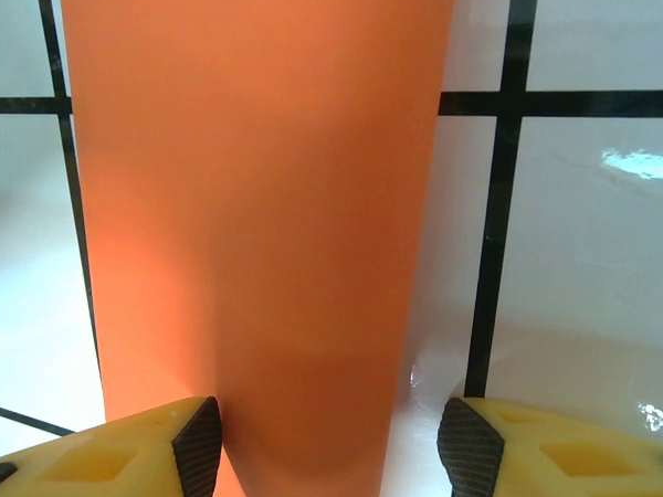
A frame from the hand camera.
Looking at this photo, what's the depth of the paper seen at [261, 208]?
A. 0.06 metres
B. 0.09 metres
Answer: B
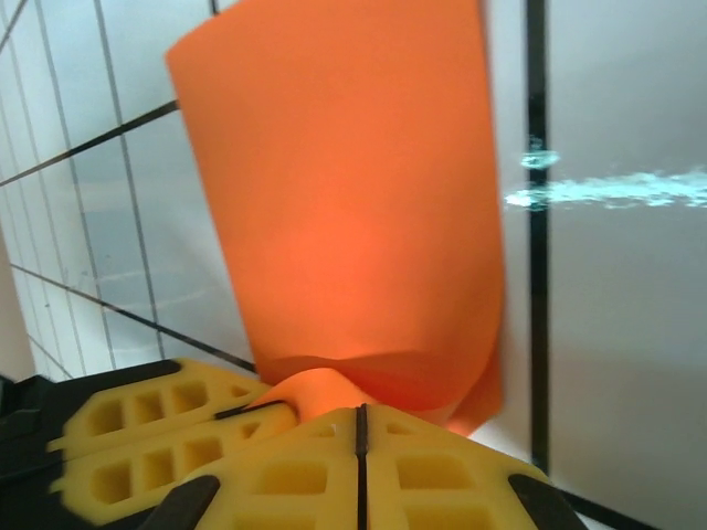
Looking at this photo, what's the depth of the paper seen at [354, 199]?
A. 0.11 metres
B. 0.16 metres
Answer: A
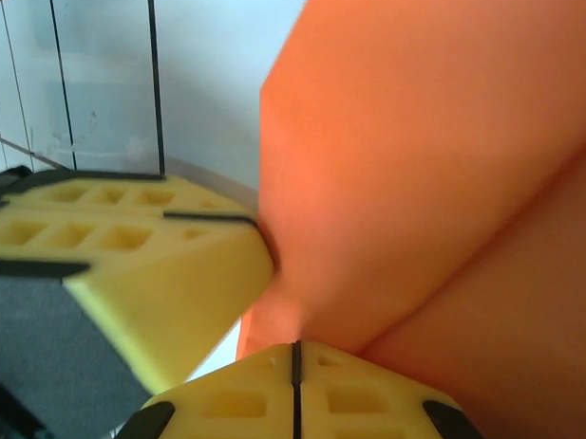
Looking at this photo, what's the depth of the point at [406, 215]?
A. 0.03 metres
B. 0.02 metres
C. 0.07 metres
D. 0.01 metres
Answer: C
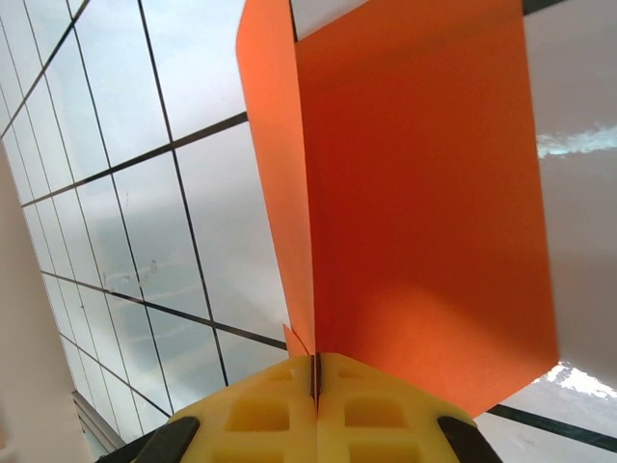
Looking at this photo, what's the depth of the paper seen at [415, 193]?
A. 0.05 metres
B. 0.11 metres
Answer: B
